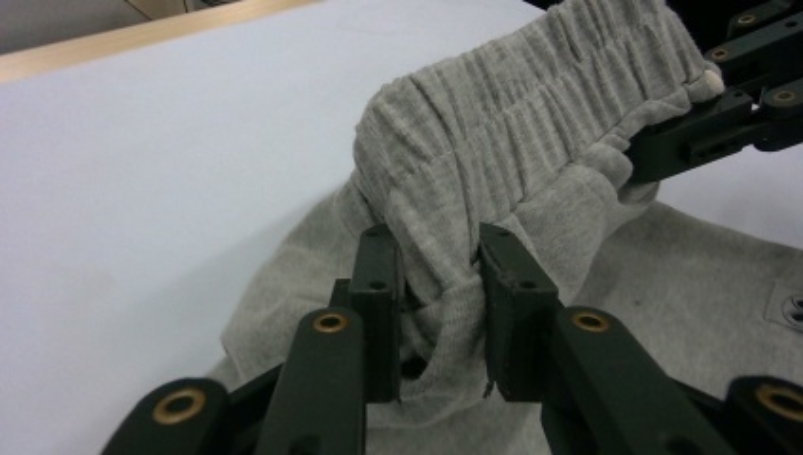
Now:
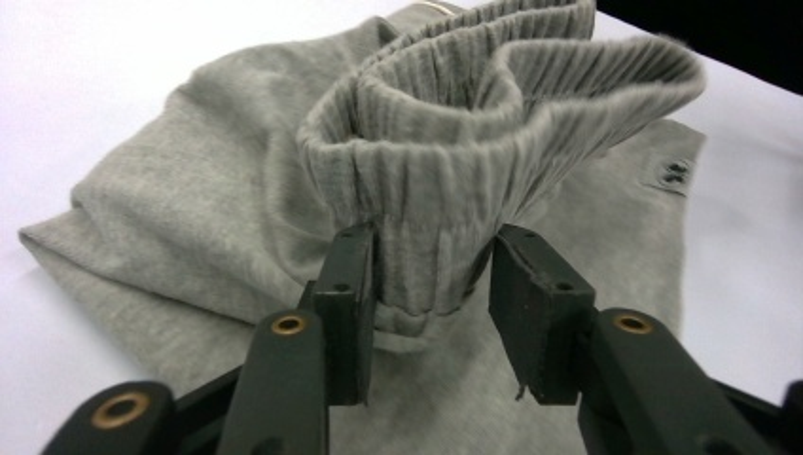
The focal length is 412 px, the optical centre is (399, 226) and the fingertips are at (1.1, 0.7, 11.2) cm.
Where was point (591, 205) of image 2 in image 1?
[712, 349]
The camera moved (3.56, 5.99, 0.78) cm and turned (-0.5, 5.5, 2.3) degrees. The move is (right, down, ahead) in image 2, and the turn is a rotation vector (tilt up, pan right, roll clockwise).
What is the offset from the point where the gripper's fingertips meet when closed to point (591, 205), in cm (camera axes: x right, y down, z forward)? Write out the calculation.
In image 1: (712, 349)
Lens distortion: small
Corrected for the turn = (712, 349) rotated by (0.5, -5.5, -2.3) degrees = (657, 326)
Disparity in y = 326 - 205 = 121 px
Pixels from centre = 326 - 226 = 100 px
Depth = (focal length · move down - pixels from centre · move ahead) / disparity = (412 · 5.99 - 100 · 0.78) / 121 = (2467.88 - 78) / 121 = 2389.88 / 121 = 19.8 cm
Right of the camera = (x - centre x) · depth / focal length = (591 - 399) · 19.8 / 412 = 9.2 cm
Down from the camera = (y - centre y) · depth / focal length = (205 - 226) · 19.8 / 412 = -1.0 cm
Offset = (right, down, depth) - fingertips = (9.2, -1.0, 19.8) - (1.1, 0.7, 11.2) = (8.1, -1.7, 8.6) cm
Between the fingers? no
